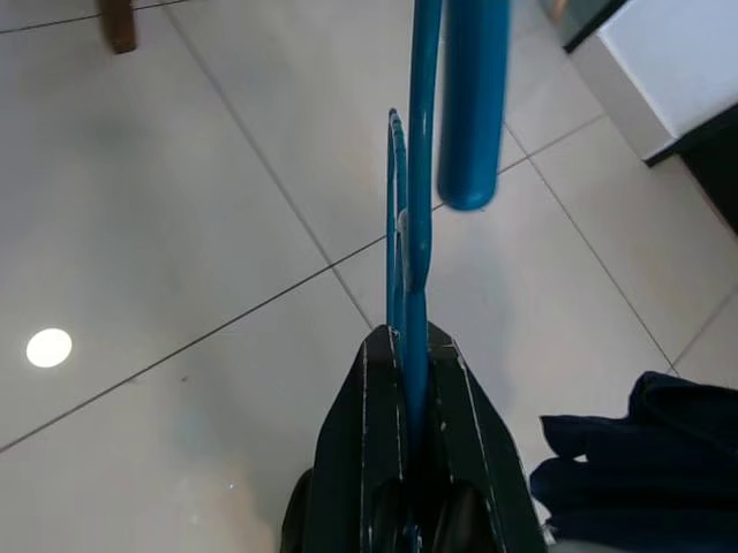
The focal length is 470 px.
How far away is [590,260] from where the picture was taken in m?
1.085

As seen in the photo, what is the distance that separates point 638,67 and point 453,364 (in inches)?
54.60

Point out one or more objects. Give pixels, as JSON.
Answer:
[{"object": "hanger", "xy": [415, 219]}]

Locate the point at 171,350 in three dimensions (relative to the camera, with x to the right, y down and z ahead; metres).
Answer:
(-0.305, 0.118, 0.711)

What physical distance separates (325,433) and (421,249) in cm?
3.2

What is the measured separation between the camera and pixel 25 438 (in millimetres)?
616

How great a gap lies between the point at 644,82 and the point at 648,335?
0.635 meters

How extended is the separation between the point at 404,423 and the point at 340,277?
30.61 inches

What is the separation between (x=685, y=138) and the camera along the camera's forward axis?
1.185 metres

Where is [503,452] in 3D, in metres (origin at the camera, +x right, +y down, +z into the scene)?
(0.019, 0.026, 0.068)

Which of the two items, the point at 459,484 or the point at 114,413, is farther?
the point at 114,413

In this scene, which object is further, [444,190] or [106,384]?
[106,384]

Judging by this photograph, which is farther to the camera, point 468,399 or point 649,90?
point 649,90

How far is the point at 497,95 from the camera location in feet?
0.195

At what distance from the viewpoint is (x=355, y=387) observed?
0.078m

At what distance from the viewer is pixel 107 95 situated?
0.823 m

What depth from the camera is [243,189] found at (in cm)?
83.3

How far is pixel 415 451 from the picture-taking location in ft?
0.244
